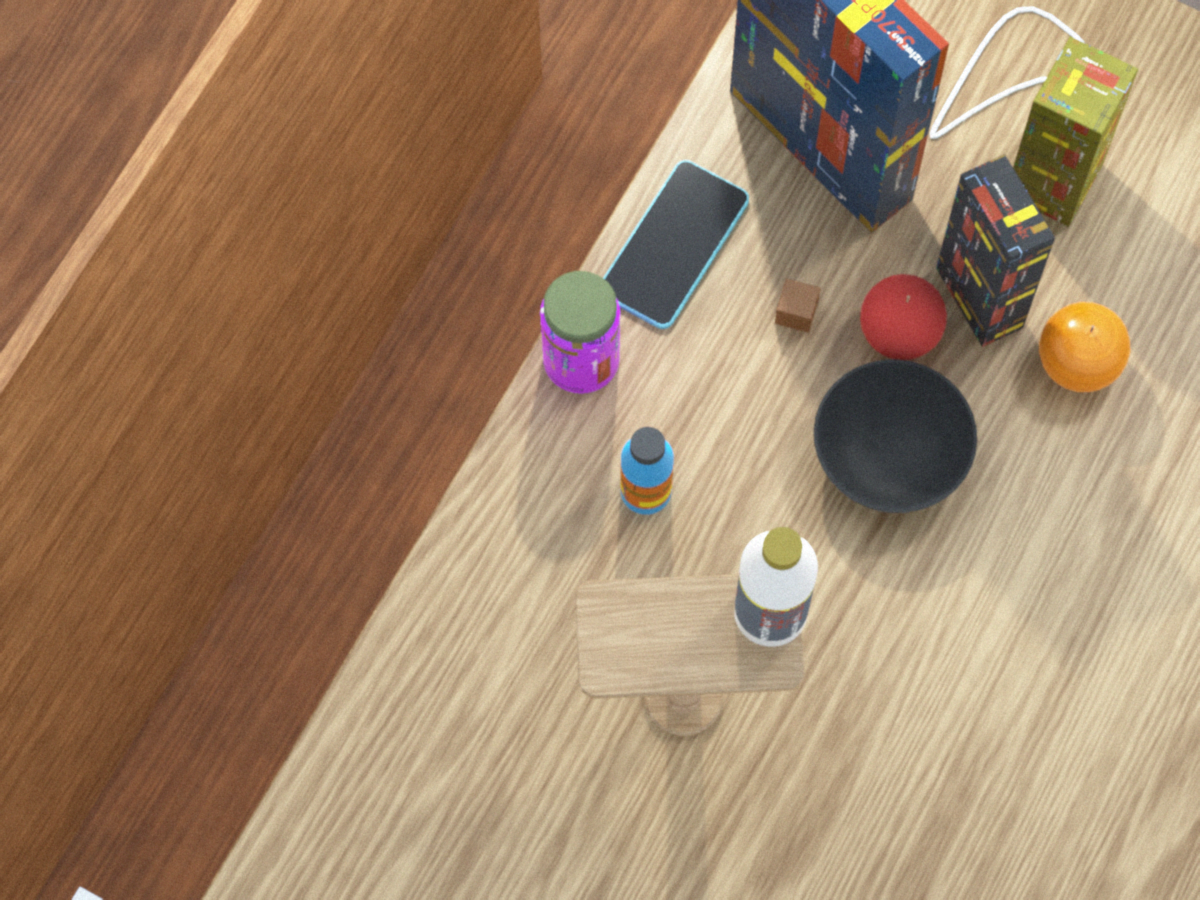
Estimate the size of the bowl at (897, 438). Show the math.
Actual span ≈ 14.1 cm
Edge pixels: (838, 379), (951, 492)
Span in the image = √((951 - 838)² + (492 - 379)²) = 160 px
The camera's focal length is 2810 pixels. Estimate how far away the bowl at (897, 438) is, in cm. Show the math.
Depth = focal length · actual span / span in the image = 2810 · 14.1 / 160 = 247.6 cm
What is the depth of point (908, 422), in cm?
250.0
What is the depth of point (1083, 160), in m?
2.451
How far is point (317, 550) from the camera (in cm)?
333.1
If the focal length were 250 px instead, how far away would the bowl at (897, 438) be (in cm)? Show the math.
Depth = focal length · actual span / span in the image = 250 · 14.1 / 160 = 22.0 cm
